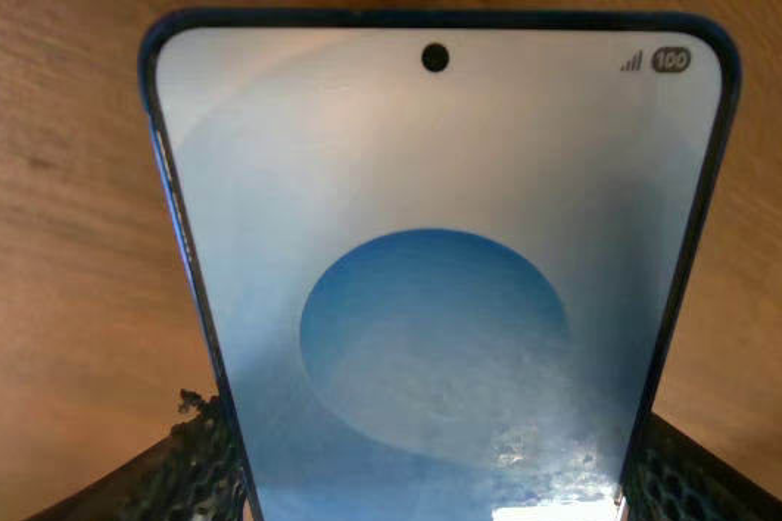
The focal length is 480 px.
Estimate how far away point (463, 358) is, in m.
0.076
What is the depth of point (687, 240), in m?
0.067
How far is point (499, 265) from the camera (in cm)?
6.9
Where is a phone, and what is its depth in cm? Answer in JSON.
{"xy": [441, 168], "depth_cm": 6.2}
